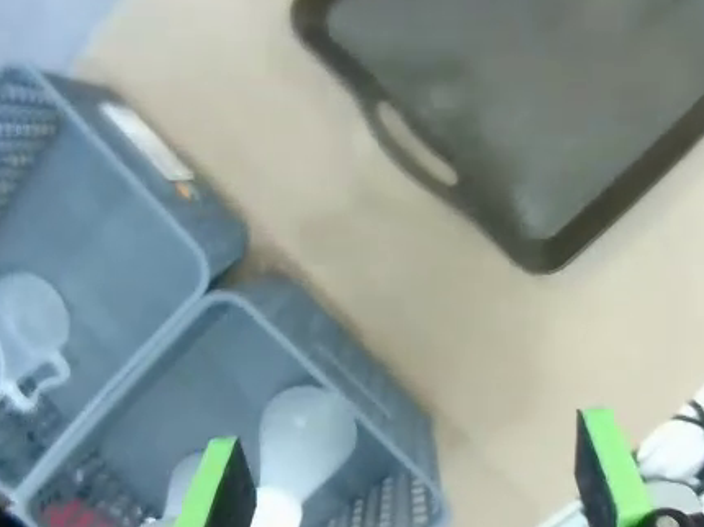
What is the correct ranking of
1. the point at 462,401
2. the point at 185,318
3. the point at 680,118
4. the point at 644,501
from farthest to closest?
1. the point at 462,401
2. the point at 680,118
3. the point at 185,318
4. the point at 644,501

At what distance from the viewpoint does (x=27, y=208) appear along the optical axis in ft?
1.645

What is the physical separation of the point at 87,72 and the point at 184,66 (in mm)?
96

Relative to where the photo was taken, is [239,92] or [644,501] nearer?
[644,501]

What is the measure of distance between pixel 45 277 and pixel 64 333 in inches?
2.23

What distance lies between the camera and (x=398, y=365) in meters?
0.492

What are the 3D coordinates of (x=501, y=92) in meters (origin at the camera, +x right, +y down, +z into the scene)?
(0.114, -0.130, 0.430)

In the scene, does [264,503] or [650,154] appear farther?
[650,154]

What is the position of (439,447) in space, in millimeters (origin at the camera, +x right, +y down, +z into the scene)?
(77, 161, 500)

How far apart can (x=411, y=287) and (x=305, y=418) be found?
135mm

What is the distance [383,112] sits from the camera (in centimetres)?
44.4

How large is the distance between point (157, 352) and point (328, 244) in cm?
16.6

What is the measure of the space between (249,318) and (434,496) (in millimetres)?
215

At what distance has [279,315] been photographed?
0.394 meters

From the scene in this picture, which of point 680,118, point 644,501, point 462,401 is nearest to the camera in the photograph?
point 644,501

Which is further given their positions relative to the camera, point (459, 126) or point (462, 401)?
point (462, 401)

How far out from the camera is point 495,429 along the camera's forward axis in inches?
19.34

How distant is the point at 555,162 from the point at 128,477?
0.494 m

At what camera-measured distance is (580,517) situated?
0.631 metres

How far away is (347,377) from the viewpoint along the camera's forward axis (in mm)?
412

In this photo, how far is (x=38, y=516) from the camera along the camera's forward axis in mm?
438

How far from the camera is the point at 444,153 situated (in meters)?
0.446

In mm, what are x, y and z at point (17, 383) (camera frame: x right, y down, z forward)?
(-283, 100, 441)
